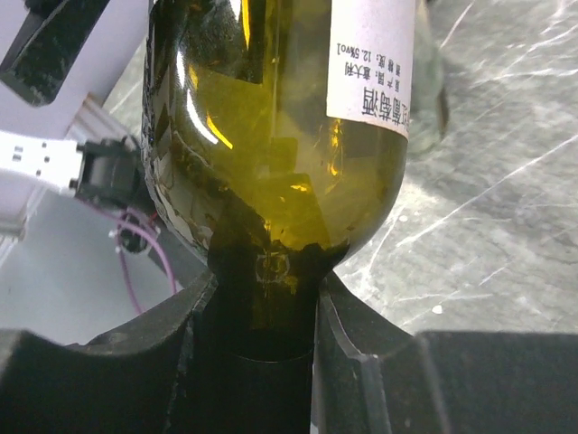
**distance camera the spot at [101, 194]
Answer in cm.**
48.7 centimeters

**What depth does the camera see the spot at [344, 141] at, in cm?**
9.3 centimeters

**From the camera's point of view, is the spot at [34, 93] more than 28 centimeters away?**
no

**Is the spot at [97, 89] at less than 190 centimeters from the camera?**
yes

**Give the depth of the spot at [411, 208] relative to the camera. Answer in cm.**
45.4 centimeters

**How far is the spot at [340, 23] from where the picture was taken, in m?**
0.092 meters

